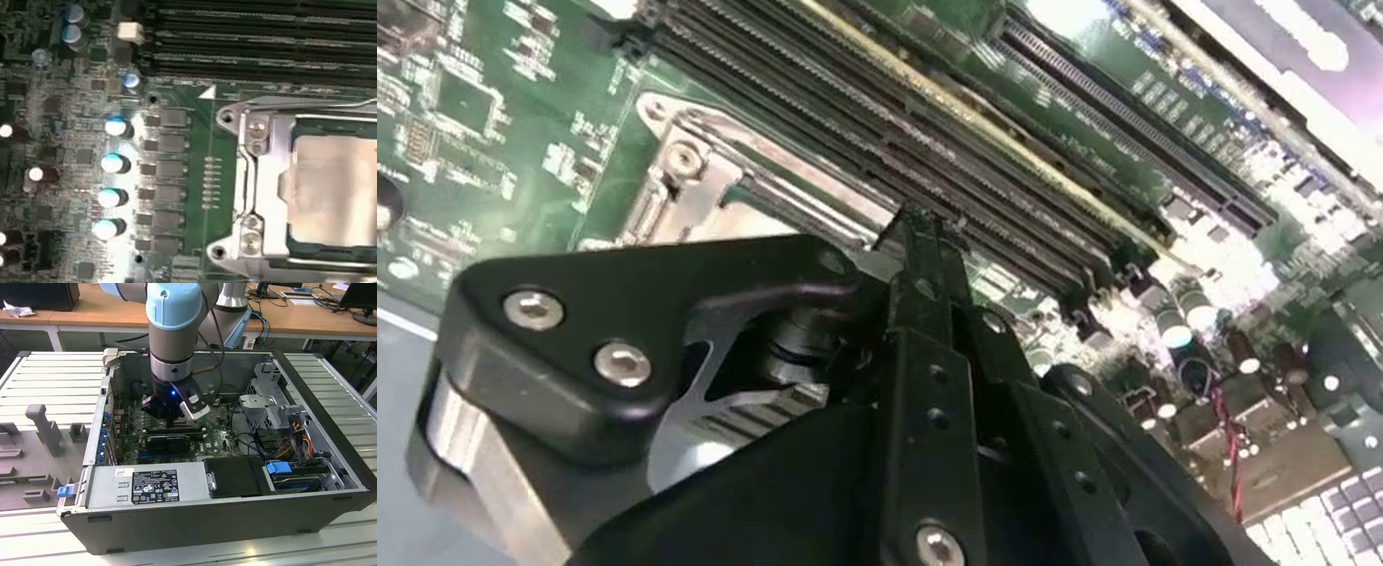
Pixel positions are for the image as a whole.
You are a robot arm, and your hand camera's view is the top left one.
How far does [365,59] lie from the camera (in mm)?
184

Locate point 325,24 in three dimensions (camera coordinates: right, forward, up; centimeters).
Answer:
(5.9, 18.7, 5.0)

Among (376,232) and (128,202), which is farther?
(128,202)

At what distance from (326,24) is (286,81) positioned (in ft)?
0.100

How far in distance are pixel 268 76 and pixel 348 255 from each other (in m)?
0.080

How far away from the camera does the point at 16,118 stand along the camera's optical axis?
20.2cm

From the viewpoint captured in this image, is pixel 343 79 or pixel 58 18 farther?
pixel 58 18

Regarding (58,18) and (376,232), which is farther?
(58,18)

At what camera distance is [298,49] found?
0.188 metres

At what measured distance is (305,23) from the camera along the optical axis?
189 millimetres

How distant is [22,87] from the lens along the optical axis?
0.203 m

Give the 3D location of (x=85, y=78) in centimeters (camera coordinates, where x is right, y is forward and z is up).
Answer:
(-4.3, 20.0, 2.7)

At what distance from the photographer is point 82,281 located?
19.0 cm

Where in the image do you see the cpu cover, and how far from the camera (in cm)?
[339,193], 17.4 cm

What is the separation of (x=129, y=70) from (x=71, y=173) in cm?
4.9

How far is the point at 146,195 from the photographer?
0.621 ft

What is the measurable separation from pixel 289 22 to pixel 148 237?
0.354ft

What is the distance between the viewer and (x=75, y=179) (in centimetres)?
19.5
